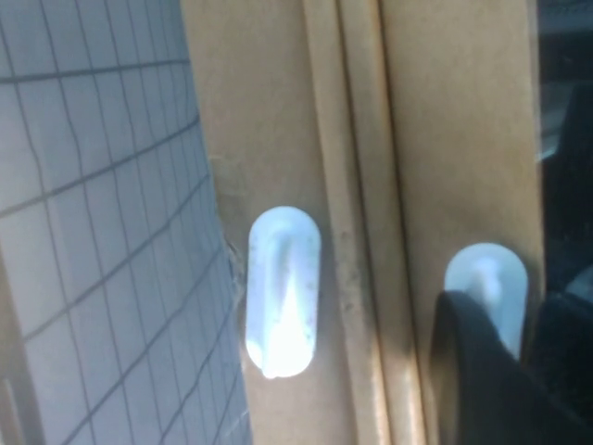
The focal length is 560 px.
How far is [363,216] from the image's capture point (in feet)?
0.389

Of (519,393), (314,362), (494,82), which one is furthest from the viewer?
(314,362)

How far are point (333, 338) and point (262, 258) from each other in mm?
25

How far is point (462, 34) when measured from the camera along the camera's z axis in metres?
0.108

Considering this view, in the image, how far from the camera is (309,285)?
0.404ft

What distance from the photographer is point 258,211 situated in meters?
0.124

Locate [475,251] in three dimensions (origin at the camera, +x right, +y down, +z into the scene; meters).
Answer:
(0.038, 0.005, 0.114)

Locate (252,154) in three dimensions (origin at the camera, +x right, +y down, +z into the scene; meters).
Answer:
(-0.008, -0.016, 0.122)

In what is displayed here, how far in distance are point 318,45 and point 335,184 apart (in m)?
0.028

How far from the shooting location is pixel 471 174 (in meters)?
0.113

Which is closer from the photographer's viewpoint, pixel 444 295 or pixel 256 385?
pixel 444 295

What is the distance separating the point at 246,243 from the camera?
12.7 cm

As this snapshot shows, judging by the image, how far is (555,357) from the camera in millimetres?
110

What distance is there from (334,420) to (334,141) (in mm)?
65

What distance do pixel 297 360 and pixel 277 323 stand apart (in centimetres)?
1.0

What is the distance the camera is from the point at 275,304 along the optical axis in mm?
124

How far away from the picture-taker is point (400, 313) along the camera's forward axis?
0.397ft

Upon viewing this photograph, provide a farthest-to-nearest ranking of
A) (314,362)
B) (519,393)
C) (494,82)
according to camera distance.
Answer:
(314,362) > (494,82) > (519,393)

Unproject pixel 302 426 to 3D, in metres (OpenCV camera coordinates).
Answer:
(0.003, 0.048, 0.135)

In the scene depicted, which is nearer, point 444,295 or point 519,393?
point 519,393

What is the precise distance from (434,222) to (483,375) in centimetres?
4.2

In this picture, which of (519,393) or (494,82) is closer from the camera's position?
(519,393)

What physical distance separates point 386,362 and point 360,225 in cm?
3.1
